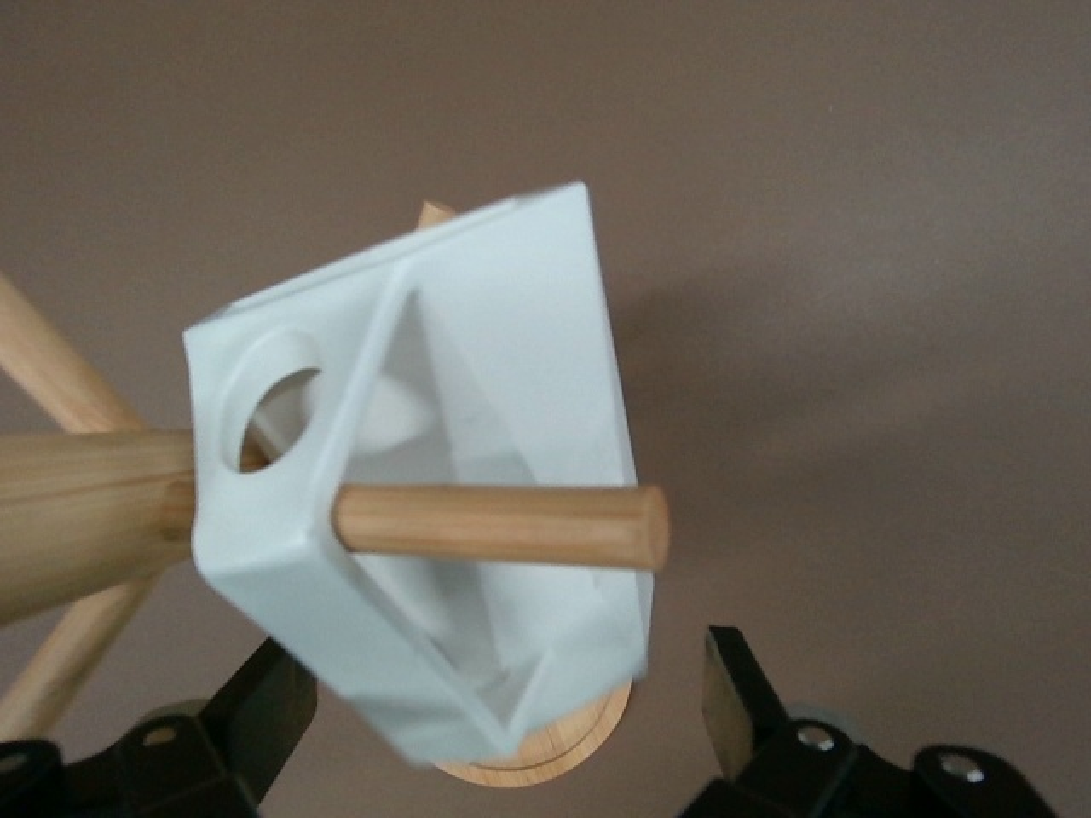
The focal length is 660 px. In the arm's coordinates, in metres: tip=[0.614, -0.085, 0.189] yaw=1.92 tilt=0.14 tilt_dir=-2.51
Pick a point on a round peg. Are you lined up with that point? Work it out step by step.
Round peg: at (529, 522)
Spot straight below the gripper: (509, 666)
Error right in the picture ~ 0.012 m
Error up in the picture ~ 0.046 m
Picture right, in the arm's axes = (cos(yaw), sin(yaw)) = (cos(1.92), sin(1.92)) = (-0.342, 0.940)
Picture up, in the arm's axes = (-sin(yaw), cos(yaw)) = (-0.940, -0.342)
Move = error right * picture right + error up * picture up = 0.012 * (-0.342, 0.940) + 0.046 * (-0.940, -0.342) = (-0.047, -0.004) m
Target = tip + move = (0.614, -0.085) + (-0.047, -0.004) = (0.567, -0.089) m
Length of the move = sqrt((-0.047)**2 + (-0.004)**2) = 0.047 m
Lined up (within 0.02 m)? 0.047 >= 0.02, so no
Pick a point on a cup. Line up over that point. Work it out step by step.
Cup: at (495, 375)
Spot straight below the gripper: (509, 666)
Error right in the picture ~ 0.004 m
Error up in the picture ~ 0.067 m
Picture right, in the arm's axes = (cos(yaw), sin(yaw)) = (cos(1.92), sin(1.92)) = (-0.342, 0.940)
Picture up, in the arm's axes = (-sin(yaw), cos(yaw)) = (-0.940, -0.342)
Move = error right * picture right + error up * picture up = 0.004 * (-0.342, 0.940) + 0.067 * (-0.940, -0.342) = (-0.064, -0.019) m
Target = tip + move = (0.614, -0.085) + (-0.064, -0.019) = (0.550, -0.104) m
Length of the move = sqrt((-0.064)**2 + (-0.019)**2) = 0.067 m
Already lined up (within 0.02 m)? 0.067 >= 0.02, so no
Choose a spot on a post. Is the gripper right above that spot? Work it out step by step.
Post: at (86, 512)
Spot straight below the gripper: (509, 666)
Error right in the picture ~ -0.048 m
Error up in the picture ~ 0.047 m
Picture right, in the arm's axes = (cos(yaw), sin(yaw)) = (cos(1.92), sin(1.92)) = (-0.342, 0.940)
Picture up, in the arm's axes = (-sin(yaw), cos(yaw)) = (-0.940, -0.342)
Move = error right * picture right + error up * picture up = -0.048 * (-0.342, 0.940) + 0.047 * (-0.940, -0.342) = (-0.028, -0.061) m
Target = tip + move = (0.614, -0.085) + (-0.028, -0.061) = (0.586, -0.146) m
Length of the move = sqrt((-0.028)**2 + (-0.061)**2) = 0.067 m
Lined up (within 0.02 m)? 0.067 >= 0.02, so no
